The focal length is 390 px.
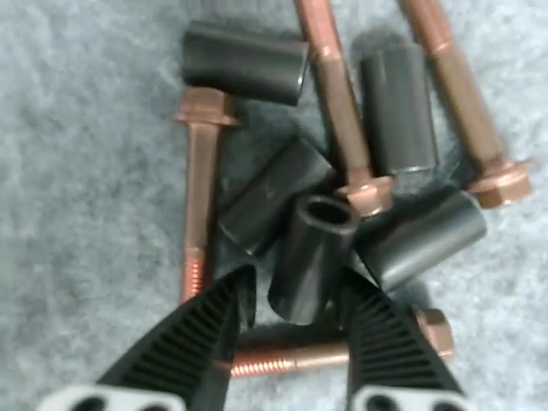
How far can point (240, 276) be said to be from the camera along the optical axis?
11.3 centimetres

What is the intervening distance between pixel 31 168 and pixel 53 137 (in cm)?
1.2

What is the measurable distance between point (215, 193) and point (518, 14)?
4.15 inches

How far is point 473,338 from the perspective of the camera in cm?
12.0

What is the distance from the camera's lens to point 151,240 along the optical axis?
0.120 metres

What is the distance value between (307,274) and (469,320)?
0.057m

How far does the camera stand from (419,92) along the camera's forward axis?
0.104 m

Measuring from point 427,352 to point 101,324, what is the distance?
0.315ft

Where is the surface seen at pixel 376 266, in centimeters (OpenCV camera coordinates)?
(2.6, 1.7, 10.9)

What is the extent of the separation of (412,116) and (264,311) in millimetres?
72

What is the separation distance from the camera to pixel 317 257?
0.098 metres

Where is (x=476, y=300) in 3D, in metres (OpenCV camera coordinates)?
(0.059, 0.029, 0.119)

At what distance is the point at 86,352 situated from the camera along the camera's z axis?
12.2cm

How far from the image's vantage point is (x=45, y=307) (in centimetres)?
12.2

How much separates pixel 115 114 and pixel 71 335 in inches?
2.78

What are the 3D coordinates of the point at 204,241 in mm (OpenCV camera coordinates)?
(-23, 10, 112)

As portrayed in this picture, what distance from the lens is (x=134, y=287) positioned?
0.121 metres

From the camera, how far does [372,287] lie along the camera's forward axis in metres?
0.110
